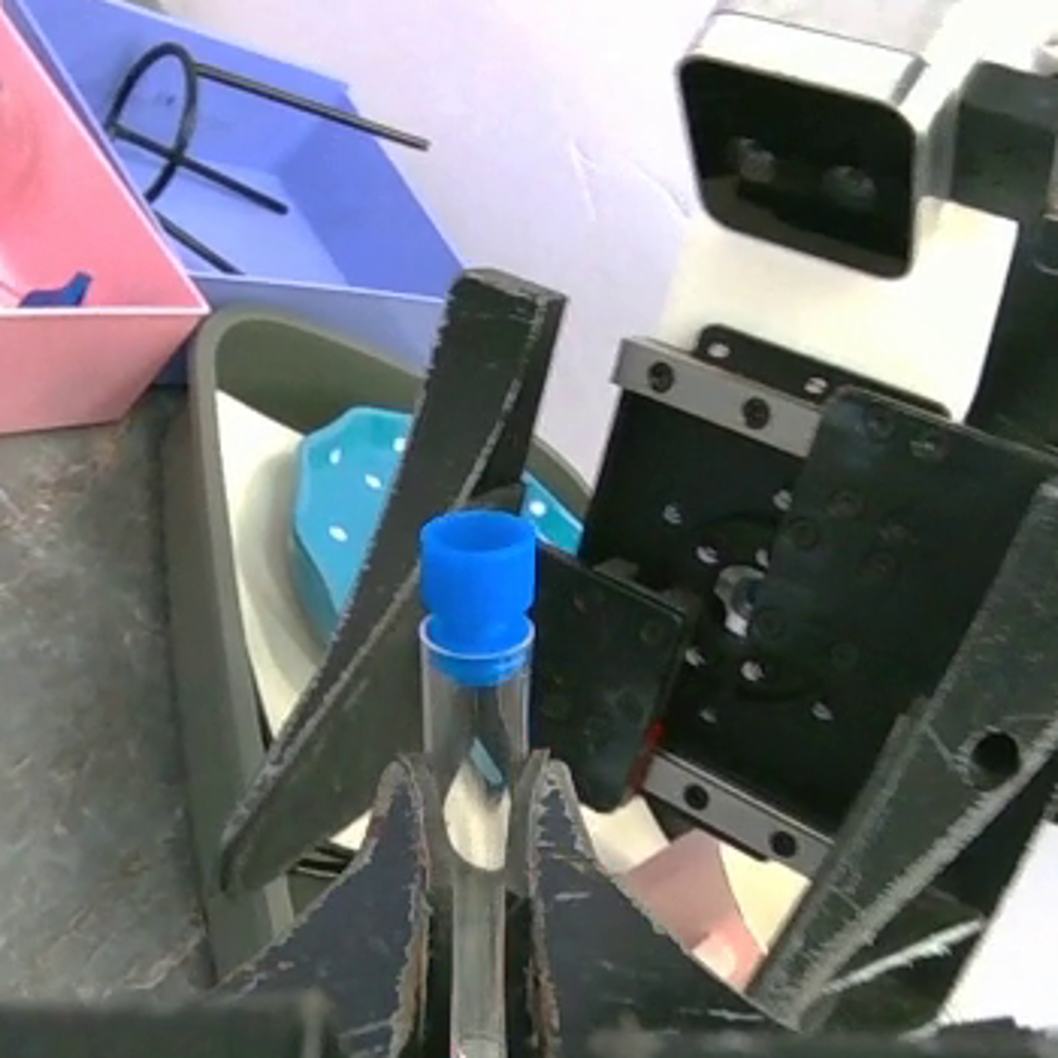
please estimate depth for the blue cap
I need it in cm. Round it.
13 centimeters.
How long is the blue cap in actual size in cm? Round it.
2 centimeters.
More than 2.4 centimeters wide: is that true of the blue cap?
No.
